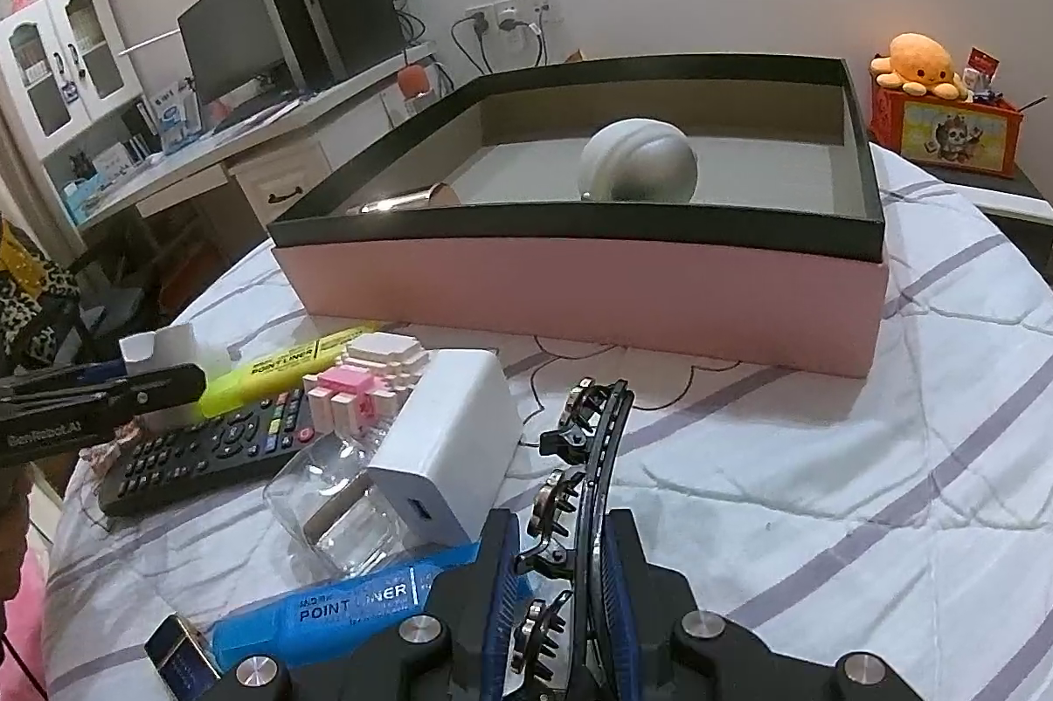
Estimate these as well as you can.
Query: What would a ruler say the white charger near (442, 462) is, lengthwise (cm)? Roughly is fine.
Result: 6cm
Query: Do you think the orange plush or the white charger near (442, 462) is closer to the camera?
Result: The white charger
